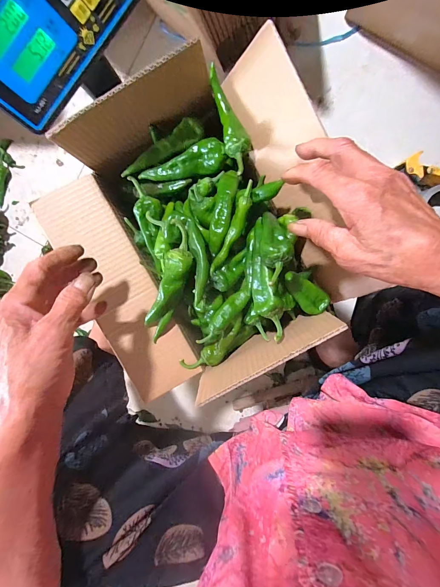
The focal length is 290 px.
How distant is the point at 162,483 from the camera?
344mm

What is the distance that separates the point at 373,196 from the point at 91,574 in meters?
0.416

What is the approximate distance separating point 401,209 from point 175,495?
38.3cm

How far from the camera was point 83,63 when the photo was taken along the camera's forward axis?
35.3cm

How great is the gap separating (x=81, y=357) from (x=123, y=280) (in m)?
0.158

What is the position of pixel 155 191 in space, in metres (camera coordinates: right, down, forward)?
(-0.078, -0.125, 0.353)

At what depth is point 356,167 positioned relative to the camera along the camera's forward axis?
224mm

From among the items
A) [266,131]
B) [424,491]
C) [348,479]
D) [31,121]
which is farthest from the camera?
[31,121]

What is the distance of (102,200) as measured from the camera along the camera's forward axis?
0.358m

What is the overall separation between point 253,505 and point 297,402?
0.147 meters

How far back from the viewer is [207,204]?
329 mm

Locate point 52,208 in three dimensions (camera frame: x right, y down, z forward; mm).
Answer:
(-203, -103, 350)

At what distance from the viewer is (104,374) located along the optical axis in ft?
1.523

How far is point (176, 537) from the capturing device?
33.8cm

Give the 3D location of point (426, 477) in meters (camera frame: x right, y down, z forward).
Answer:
(0.178, 0.159, 0.249)

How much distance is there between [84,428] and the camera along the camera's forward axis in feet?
1.199

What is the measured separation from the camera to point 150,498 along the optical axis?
1.076 feet

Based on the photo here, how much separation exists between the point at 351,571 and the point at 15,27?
1.883 feet

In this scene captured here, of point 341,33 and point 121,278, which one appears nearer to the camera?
point 121,278

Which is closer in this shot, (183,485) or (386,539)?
(386,539)

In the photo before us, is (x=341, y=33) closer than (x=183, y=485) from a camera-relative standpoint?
No

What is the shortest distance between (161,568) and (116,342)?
256 mm

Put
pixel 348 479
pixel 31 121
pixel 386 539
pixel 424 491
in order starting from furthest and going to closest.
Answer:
pixel 31 121, pixel 348 479, pixel 424 491, pixel 386 539
